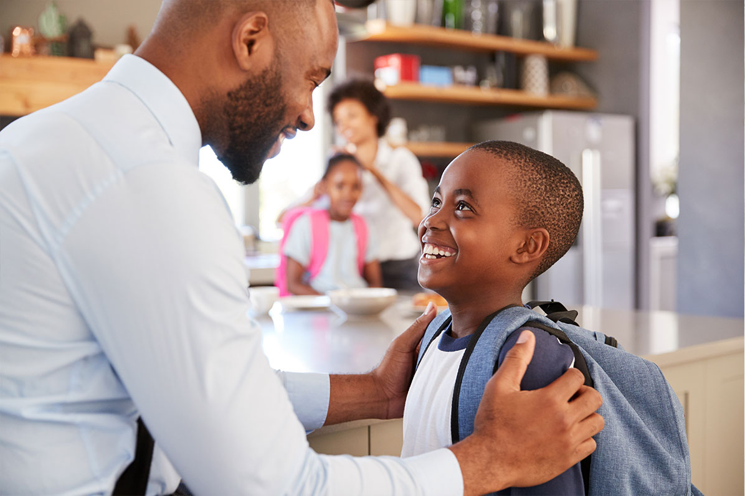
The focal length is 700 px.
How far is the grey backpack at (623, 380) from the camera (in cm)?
94.2
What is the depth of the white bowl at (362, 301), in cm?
195.0
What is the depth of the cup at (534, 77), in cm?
516.0
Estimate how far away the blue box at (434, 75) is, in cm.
467.6
